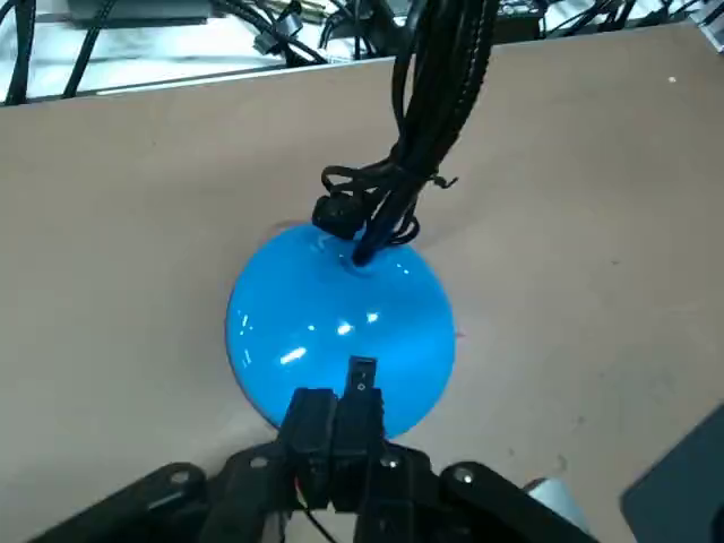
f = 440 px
<question>Give me the range from the camera to the small black switch seen at (362, 372).</question>
<answer>Around 8.8 inches.</answer>
<question>Which is at a greater distance from the camera, pixel (195, 432) or pixel (477, 360)?</question>
<answer>Pixel (477, 360) is the more distant one.</answer>
<question>Distance of the small black switch seen at (362, 372) relative to pixel (673, 239)?</question>
<answer>roughly 13.6 inches</answer>
<question>I want the one farther from the camera, pixel (88, 449) or pixel (216, 197).</question>
<answer>Probably pixel (216, 197).</answer>
<question>Please estimate how far pixel (477, 360) lies from pixel (195, 432).</question>
<answer>The distance is about 6.9 inches.</answer>
<question>Looking at this photo, what's the depth of pixel (348, 209)?</question>
<answer>8.9 inches or so.</answer>
